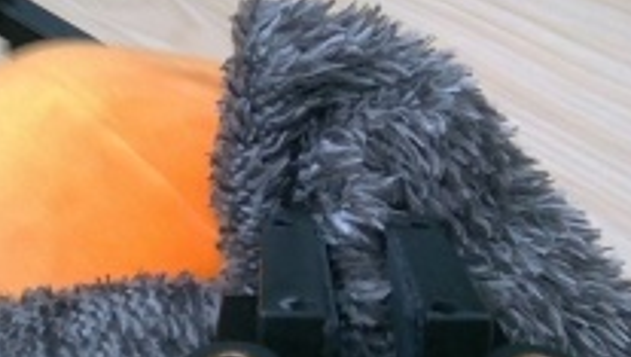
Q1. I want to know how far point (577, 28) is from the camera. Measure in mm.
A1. roughly 323 mm

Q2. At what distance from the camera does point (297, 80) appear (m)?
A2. roughly 0.113 m

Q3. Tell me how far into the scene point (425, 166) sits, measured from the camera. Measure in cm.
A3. roughly 10.5 cm

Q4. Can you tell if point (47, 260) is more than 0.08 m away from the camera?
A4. yep

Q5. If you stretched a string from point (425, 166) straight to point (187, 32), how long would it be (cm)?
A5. roughly 28.8 cm

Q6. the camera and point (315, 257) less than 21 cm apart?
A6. yep

